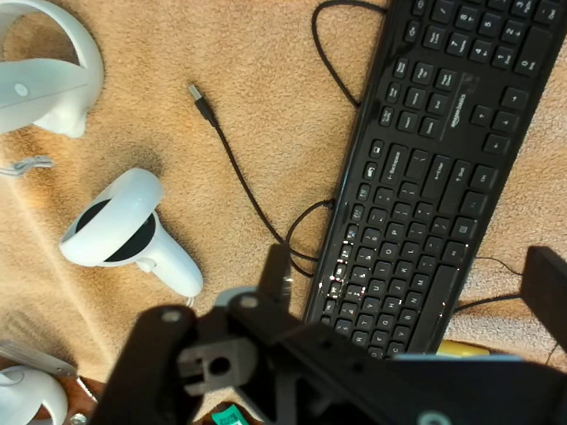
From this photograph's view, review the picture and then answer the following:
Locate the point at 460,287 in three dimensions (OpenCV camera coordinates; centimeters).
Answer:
(16.3, 6.9, 38.6)

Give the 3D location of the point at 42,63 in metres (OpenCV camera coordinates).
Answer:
(-0.176, -0.110, 0.338)

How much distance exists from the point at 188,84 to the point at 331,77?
4.65 inches

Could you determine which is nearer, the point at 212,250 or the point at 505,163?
the point at 505,163

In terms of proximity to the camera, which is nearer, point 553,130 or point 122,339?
point 553,130

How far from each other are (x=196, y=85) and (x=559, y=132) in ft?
1.009

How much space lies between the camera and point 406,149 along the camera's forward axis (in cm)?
34.6

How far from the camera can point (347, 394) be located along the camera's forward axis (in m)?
0.076

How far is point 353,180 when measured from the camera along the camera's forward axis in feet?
1.166

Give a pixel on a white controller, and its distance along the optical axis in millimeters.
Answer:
(113, 229), 337 millimeters

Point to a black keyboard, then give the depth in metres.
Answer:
(427,170), 0.350 metres

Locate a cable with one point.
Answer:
(204, 108)

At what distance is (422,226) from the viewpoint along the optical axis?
1.201 feet

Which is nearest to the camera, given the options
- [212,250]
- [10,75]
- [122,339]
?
[10,75]

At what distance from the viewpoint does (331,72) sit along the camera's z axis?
34.8 centimetres

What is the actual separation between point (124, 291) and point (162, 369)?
39.0 centimetres

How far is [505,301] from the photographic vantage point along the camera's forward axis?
0.413 meters

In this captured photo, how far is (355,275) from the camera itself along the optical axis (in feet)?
1.261

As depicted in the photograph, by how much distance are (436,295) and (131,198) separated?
27.5cm

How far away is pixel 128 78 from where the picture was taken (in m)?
0.374
